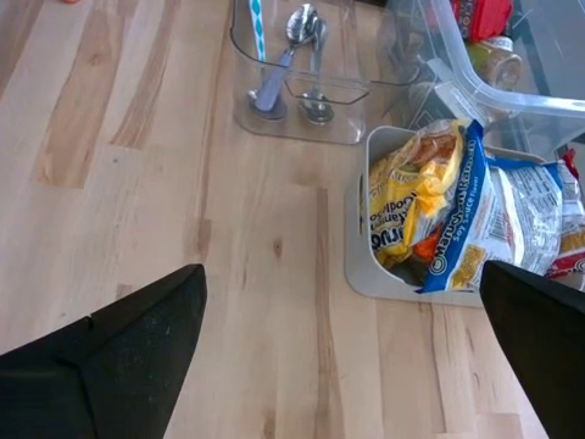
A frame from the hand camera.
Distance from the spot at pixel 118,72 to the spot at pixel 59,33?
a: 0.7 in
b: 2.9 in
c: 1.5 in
b: 2.9 in
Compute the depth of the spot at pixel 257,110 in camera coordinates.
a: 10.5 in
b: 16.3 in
b: 16.3 in
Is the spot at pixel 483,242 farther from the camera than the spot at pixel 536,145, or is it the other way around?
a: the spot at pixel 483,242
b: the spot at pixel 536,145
b: the spot at pixel 536,145
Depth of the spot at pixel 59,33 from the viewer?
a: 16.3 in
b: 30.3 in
a: 16.3 in
